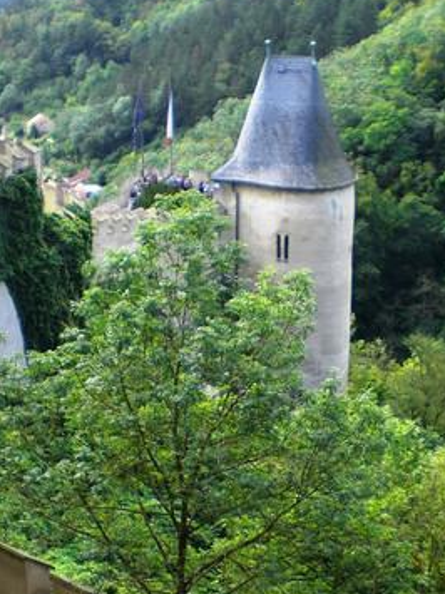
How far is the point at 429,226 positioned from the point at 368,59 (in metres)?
15.8

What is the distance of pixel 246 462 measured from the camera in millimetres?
12135

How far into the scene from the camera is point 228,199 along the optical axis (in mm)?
31797

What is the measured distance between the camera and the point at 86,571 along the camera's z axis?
14447 mm

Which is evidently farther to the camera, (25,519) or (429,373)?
(429,373)

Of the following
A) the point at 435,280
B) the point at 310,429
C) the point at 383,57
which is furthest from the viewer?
the point at 383,57

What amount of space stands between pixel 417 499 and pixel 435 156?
4846 cm

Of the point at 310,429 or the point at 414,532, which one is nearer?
the point at 310,429

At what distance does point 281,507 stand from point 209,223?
3.02m

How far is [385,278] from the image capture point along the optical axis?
6164cm

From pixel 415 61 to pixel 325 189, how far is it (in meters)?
42.4

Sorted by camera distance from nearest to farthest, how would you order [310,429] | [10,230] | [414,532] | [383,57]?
[310,429], [414,532], [10,230], [383,57]

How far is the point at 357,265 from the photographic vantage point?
5900cm

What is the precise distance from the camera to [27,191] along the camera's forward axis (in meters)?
26.7

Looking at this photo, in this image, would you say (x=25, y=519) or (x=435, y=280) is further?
(x=435, y=280)

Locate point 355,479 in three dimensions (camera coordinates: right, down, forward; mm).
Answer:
(1301, 1781, 12049)

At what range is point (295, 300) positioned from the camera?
12.5 m

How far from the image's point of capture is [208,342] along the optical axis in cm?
1175

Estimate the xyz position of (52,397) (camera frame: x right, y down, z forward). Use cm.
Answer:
(-172, 102, 1258)

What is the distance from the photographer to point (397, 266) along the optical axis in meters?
62.0

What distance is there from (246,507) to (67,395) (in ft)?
7.09

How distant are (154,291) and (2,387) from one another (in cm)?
198

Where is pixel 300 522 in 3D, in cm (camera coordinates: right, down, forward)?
(77, 224, 1219)
